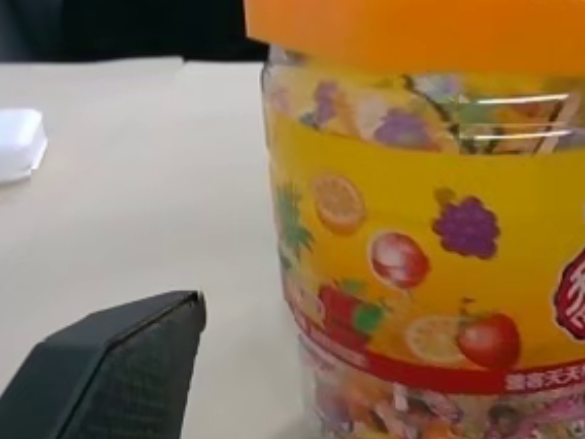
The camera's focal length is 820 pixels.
spatial distance the spot at <66, 207> to the spot at <326, 153> (centimetres): 29.1
distance camera to the spot at <540, 359> (centimetres): 17.4
measured depth of the spot at <485, 233> (centimetres): 16.1
camera range to the spot at <66, 207> (centimetres): 43.6
